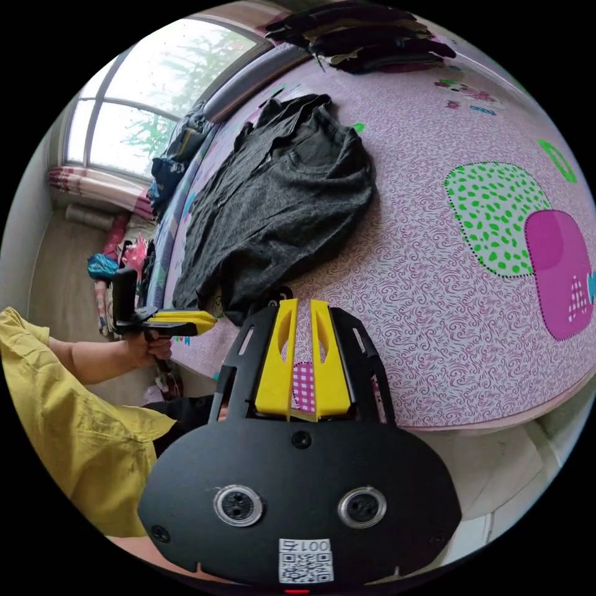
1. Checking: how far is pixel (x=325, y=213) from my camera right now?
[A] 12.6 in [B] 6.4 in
[B]
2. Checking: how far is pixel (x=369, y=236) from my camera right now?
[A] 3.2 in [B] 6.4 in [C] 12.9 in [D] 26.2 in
[B]
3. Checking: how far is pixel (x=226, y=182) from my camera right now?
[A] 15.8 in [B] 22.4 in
[A]
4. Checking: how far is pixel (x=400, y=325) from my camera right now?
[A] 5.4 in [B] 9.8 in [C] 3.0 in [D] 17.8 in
[A]
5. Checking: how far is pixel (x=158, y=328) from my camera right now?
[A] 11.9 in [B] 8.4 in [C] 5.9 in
[B]
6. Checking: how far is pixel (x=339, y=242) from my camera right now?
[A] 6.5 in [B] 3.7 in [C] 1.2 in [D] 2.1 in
[A]
